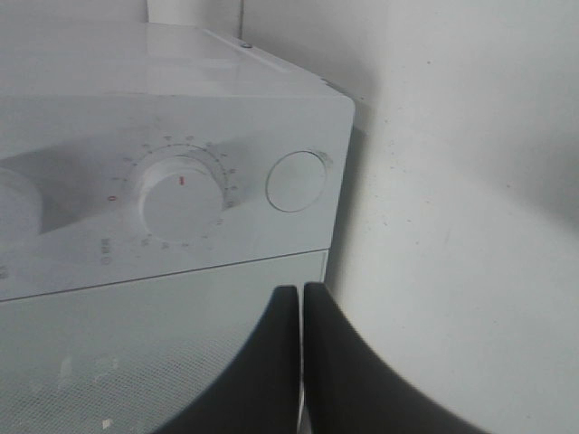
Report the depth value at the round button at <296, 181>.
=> 23.9 cm
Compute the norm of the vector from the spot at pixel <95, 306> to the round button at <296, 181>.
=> 11.8 cm
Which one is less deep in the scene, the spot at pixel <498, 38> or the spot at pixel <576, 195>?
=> The spot at pixel <576, 195>
